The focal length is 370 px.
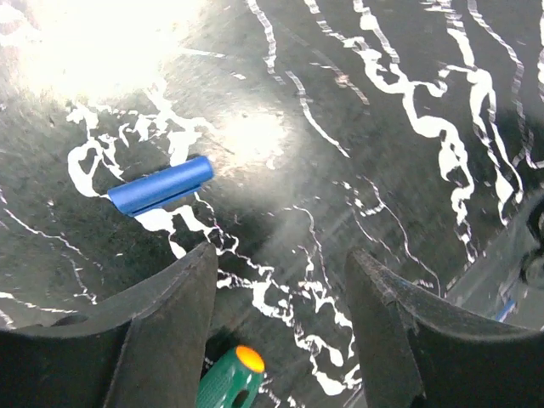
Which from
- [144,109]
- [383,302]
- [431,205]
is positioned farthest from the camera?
[431,205]

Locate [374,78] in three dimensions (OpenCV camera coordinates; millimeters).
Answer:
(54, -66, 191)

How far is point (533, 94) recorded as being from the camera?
24.3 cm

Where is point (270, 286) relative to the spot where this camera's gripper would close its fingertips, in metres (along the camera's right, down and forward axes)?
(-0.003, 0.025, 0.044)

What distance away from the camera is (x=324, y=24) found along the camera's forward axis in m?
0.174

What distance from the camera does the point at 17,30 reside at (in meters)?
0.131

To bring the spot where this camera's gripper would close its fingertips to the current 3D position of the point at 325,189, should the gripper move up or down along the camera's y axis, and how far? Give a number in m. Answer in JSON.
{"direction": "up", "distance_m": 0.027}

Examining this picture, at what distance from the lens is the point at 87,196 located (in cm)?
15.1

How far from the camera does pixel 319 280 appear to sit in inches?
8.06

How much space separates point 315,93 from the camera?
0.180m

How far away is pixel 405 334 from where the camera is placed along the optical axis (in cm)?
7.2

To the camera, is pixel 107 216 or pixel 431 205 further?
pixel 431 205

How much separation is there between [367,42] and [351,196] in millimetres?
80

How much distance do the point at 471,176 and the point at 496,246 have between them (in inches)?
2.61

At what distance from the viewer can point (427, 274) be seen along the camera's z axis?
0.783 feet

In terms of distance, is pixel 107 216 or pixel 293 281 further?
pixel 293 281

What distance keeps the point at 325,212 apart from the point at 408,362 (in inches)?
5.09

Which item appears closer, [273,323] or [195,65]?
[195,65]

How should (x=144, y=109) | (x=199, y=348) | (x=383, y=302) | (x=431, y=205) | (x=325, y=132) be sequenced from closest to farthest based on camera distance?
(x=383, y=302) → (x=199, y=348) → (x=144, y=109) → (x=325, y=132) → (x=431, y=205)

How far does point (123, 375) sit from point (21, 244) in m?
0.110

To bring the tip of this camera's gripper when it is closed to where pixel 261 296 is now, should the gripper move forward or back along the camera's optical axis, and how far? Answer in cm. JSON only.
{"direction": "forward", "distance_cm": 4.3}

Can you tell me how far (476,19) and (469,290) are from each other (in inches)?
7.11

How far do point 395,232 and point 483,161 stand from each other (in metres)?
0.081

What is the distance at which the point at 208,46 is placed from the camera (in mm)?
156

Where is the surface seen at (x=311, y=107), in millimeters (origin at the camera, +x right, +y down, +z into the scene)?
(20, -47, 181)

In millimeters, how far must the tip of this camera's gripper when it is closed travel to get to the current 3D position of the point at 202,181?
48

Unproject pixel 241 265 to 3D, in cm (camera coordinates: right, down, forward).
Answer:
(-1.5, 3.1, 18.4)
